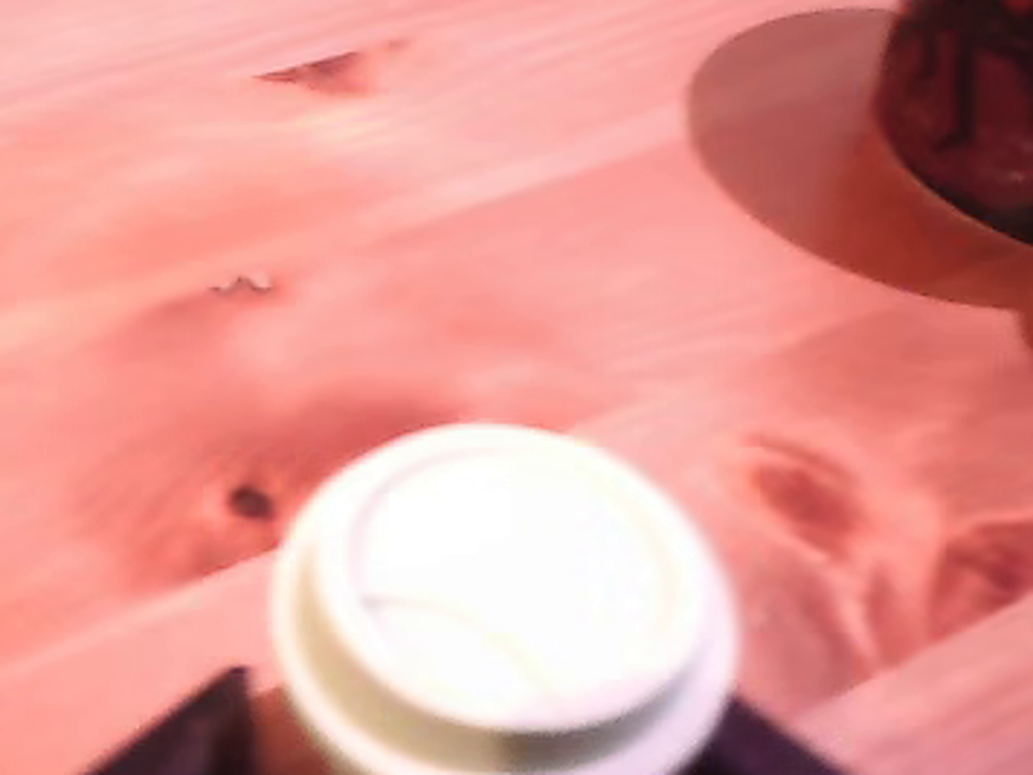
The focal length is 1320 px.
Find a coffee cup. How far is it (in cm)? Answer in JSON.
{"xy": [509, 619], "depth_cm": 9.7}
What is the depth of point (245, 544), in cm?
15.5
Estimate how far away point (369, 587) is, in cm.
9.9
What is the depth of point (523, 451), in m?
0.109
